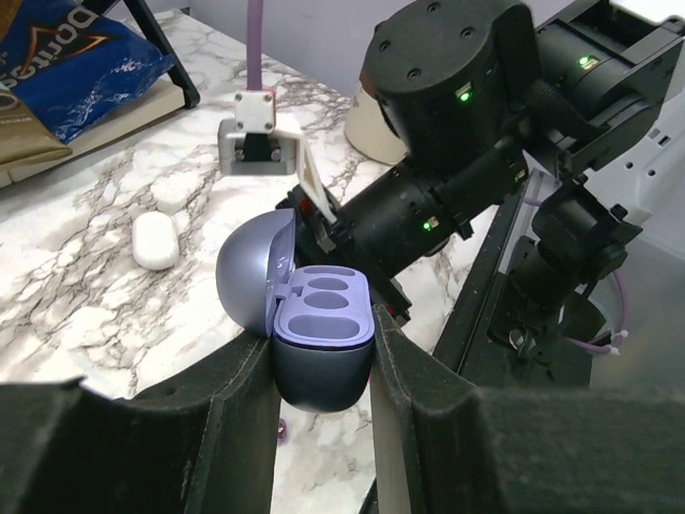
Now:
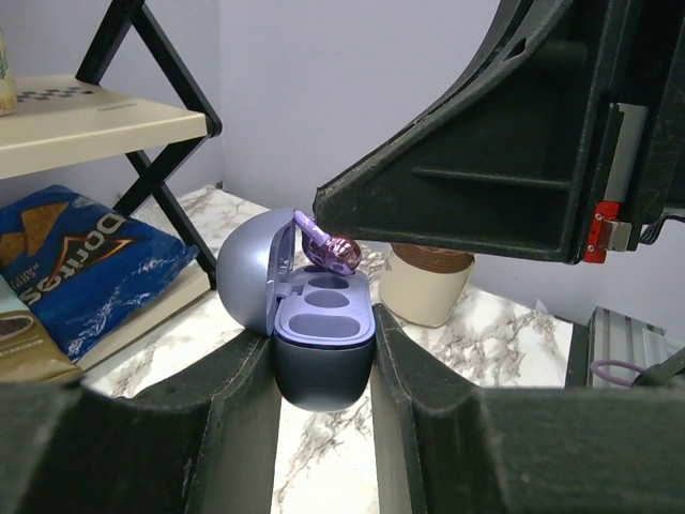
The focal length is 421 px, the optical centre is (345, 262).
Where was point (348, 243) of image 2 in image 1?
moved
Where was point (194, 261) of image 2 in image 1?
[167, 75]
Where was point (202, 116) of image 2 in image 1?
out of view
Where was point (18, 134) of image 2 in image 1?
out of view
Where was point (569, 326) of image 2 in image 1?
hidden
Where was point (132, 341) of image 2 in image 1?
[112, 141]
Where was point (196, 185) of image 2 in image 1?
[160, 7]
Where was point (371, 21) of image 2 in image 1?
out of view
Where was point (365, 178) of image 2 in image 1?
moved
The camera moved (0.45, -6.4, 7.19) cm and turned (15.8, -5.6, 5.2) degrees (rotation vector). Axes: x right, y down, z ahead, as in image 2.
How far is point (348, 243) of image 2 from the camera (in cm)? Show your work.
In image 1: it moved, so can't triangulate
Depth ≈ 13.5 cm
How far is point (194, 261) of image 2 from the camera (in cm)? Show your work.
In image 1: (167, 75)
Lens distortion: small
Without the rotation = (167, 75) rotated by (-15.8, 5.6, -5.2) degrees = (215, 219)
Disparity in y = 219 - 261 = -42 px
Pixels from centre = 219 - 262 = -43 px
Depth = (focal length · move down - pixels from centre · move ahead) / disparity = (421 · (-6.4) - (-43) · 7.19) / (-42) = (-2694.4 - (-309.17)) / (-42) = -2385.23 / (-42) = 56.8 cm
